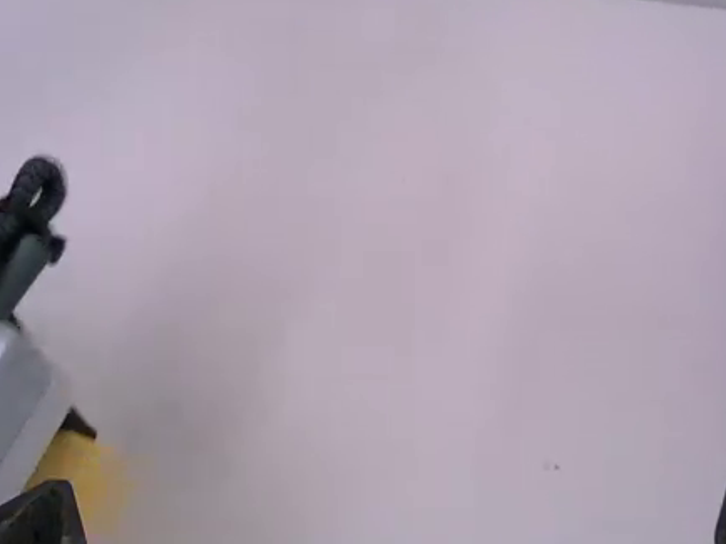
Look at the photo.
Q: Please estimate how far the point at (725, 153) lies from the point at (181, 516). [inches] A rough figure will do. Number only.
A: 13
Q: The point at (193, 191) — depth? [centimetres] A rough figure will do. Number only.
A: 37
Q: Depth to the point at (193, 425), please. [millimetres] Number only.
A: 284
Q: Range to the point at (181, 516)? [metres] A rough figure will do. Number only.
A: 0.26
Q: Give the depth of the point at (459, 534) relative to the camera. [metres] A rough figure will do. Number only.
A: 0.25
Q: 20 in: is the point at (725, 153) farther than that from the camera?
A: nope
